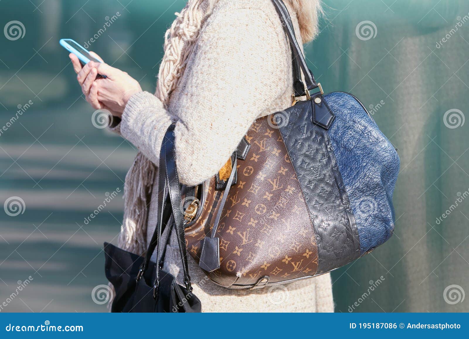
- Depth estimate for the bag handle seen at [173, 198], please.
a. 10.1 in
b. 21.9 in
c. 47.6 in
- c. 47.6 in
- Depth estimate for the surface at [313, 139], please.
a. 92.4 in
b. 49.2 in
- b. 49.2 in
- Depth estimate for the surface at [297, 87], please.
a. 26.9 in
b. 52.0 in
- b. 52.0 in
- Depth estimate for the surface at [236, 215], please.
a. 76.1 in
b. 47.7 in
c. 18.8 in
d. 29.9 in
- b. 47.7 in
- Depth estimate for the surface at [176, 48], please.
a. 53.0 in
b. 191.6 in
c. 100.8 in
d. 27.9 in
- a. 53.0 in
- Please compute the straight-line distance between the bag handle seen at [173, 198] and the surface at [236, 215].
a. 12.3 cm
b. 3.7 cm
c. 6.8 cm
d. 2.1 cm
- a. 12.3 cm
